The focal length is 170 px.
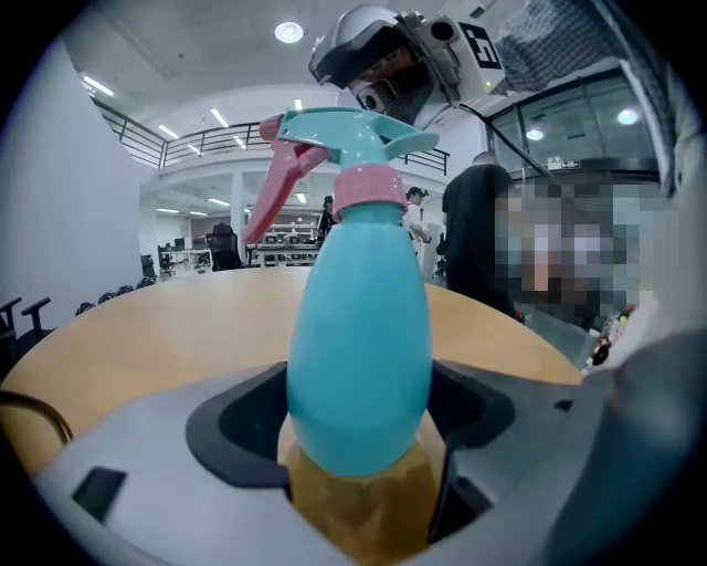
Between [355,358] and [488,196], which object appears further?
[488,196]

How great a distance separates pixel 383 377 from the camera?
53 millimetres

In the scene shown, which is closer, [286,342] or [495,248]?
[286,342]

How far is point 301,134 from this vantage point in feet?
0.267

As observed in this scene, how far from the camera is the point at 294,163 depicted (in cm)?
8.6

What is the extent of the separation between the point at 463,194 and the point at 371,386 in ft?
2.292

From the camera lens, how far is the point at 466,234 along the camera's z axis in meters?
0.506

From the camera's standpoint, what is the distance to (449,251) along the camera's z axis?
1.982 ft

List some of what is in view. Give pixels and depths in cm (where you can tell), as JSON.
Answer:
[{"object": "pink collar", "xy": [368, 189]}, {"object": "pink trigger", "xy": [276, 195], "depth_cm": 9.2}, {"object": "spray bottle", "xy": [359, 331], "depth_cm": 5.4}]

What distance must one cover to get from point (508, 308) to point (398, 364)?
0.598 meters

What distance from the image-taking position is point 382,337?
0.054 metres

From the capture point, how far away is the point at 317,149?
8.2 centimetres

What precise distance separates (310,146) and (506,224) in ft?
1.913

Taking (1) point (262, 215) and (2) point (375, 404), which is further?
(1) point (262, 215)

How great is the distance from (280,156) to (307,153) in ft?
0.070

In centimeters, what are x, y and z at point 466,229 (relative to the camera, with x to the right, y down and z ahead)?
(38.8, -18.4, 50.3)

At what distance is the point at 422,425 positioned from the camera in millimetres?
95

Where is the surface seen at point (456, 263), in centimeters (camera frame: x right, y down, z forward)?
(38.3, -7.0, 56.9)
